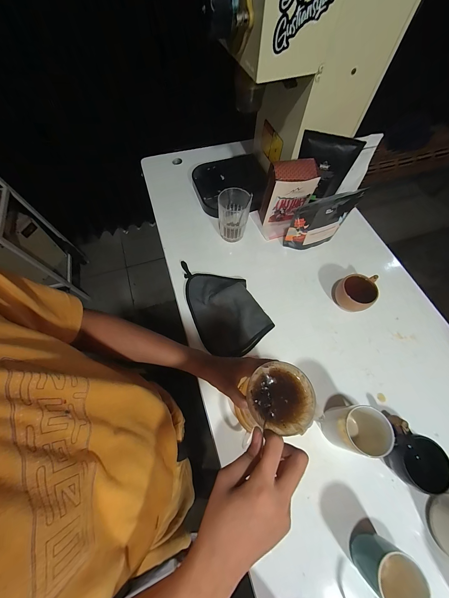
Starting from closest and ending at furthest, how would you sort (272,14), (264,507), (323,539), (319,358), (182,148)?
1. (264,507)
2. (272,14)
3. (323,539)
4. (319,358)
5. (182,148)

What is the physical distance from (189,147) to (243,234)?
41.3 cm

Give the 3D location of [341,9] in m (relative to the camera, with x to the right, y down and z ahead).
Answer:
(0.182, -0.451, 0.360)

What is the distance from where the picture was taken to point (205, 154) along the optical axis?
0.82 m

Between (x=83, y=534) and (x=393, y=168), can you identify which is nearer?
(x=83, y=534)

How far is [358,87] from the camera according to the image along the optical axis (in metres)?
0.48

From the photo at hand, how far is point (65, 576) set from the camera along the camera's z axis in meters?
0.19

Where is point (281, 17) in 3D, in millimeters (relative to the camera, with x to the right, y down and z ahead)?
(85, -423, 345)

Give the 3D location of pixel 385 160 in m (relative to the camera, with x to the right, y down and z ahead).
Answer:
(1.101, -0.947, 1.575)

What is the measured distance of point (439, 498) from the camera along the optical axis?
1.278ft

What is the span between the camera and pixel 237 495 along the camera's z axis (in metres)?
0.22

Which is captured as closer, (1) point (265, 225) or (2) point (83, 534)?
(2) point (83, 534)

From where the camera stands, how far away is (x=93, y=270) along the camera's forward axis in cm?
168.3

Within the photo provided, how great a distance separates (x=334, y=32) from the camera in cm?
37.9

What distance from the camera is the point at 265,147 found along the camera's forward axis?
2.248 ft

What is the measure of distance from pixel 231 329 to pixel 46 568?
1.333ft

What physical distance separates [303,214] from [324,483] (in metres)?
0.53

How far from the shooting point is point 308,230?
0.57 metres

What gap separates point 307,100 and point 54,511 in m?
0.72

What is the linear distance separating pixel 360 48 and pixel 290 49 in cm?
14.2

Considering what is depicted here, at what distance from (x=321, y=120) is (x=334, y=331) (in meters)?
0.49

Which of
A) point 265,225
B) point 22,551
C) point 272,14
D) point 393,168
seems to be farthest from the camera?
point 393,168

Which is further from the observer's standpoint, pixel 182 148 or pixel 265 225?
pixel 182 148
